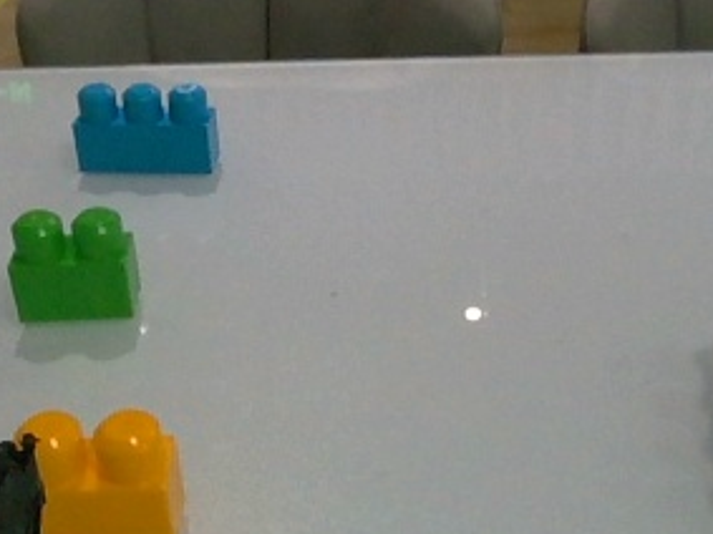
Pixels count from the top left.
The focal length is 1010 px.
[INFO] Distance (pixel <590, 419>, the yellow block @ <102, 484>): 23.0cm.
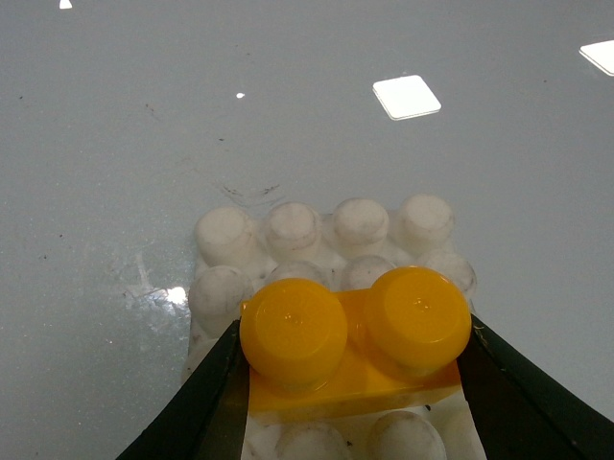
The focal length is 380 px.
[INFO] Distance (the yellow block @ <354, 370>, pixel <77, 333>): 13.9cm.
